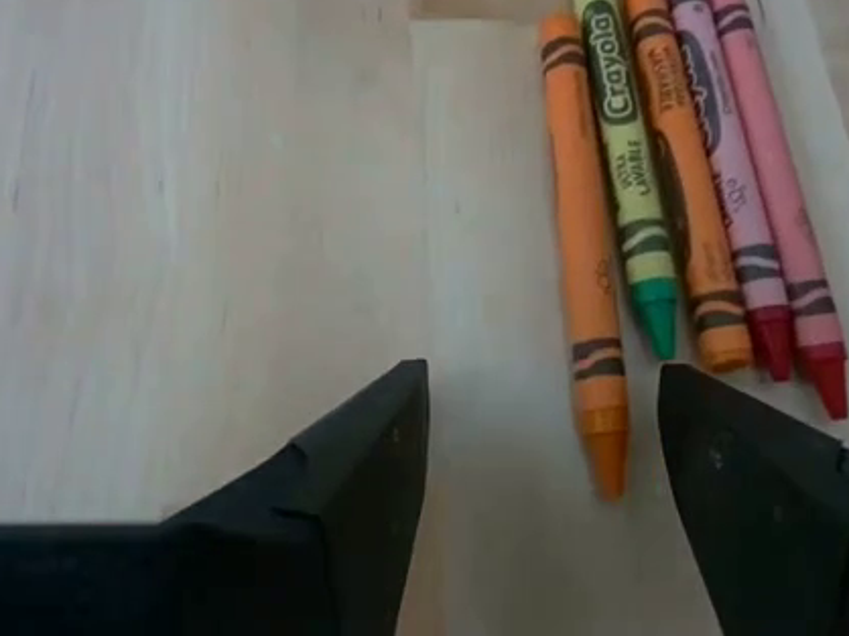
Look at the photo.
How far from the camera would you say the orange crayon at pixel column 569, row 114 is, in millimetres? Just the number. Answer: 125
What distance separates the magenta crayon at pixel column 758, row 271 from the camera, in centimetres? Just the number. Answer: 11.7
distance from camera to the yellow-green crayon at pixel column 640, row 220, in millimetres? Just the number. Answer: 118
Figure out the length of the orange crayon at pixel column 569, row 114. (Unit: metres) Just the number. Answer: 0.092
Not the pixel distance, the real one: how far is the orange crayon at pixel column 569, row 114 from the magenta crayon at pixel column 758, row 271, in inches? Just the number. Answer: 1.8
